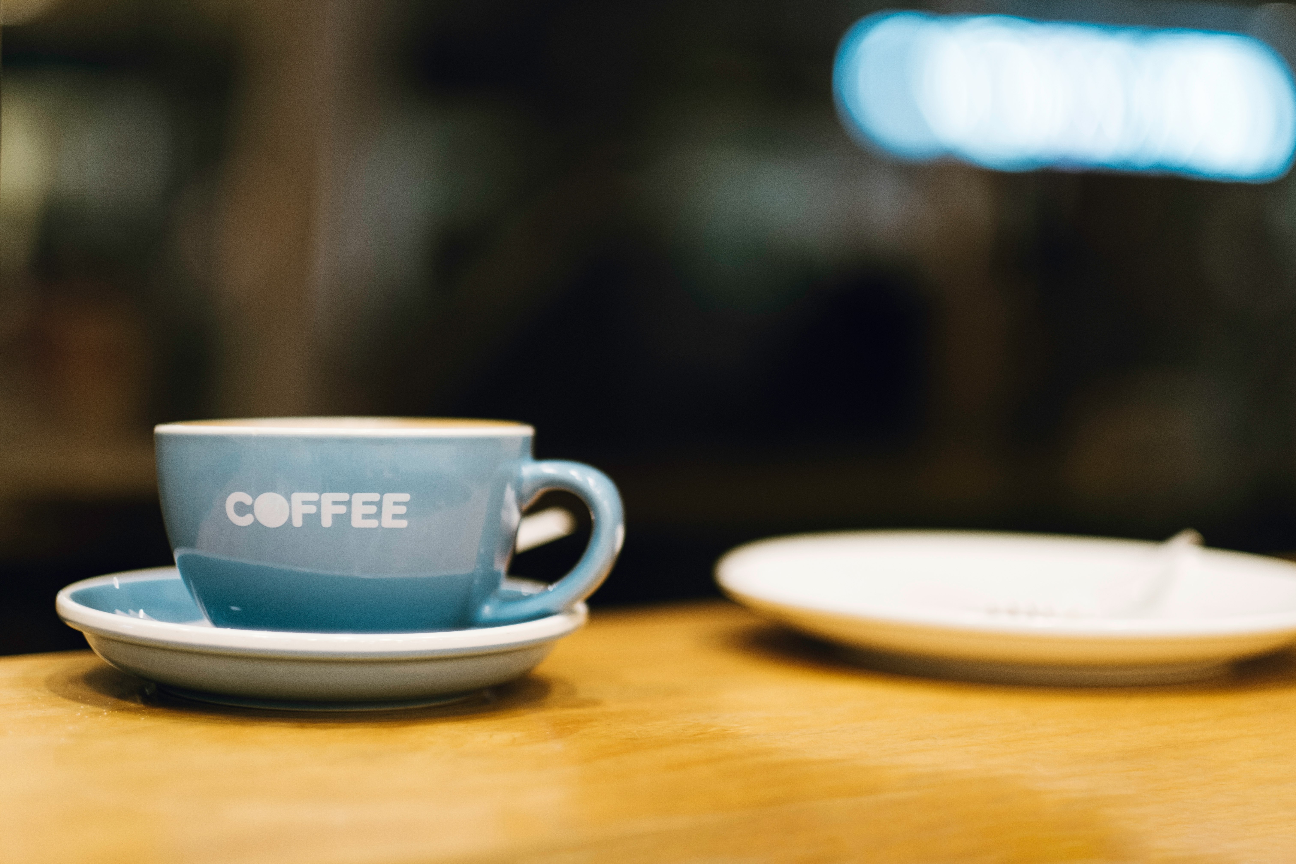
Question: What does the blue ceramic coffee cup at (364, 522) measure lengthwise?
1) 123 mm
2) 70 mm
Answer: 1

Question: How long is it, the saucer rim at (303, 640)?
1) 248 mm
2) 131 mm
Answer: 2

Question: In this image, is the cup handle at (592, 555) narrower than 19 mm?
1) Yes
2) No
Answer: 2

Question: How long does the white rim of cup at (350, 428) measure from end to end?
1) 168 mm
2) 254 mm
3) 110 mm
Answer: 3

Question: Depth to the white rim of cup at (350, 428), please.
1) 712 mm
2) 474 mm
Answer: 2

